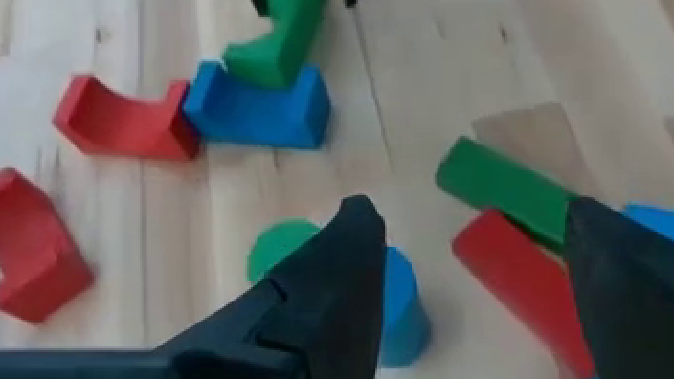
Q1. If I tell the robot to shift its gripper leftward in the camera frame, will that help it reach the red arch block at (115,125)?
A1. yes

Q2. Turn the image a quarter turn anticlockwise: which of the red arch block at (115,125) or the blue cylinder at (404,320) is then nearer the left-hand edge?
A2. the red arch block

Q3. With only leftward moves allowed in the camera's view, which of the red arch block at (115,125) or the blue cylinder at (404,320) should be moved to close the gap between them?
A3. the blue cylinder

Q4. Which of the blue cylinder at (404,320) or the red arch block at (115,125) would a ball rolled straight from the camera at constant speed take longer to hit, if aimed at each in turn?
A4. the red arch block

Q5. If the items were numbered upward starting from the bottom of the picture, which of the red arch block at (115,125) or the blue cylinder at (404,320) gets the smaller number?
A5. the blue cylinder

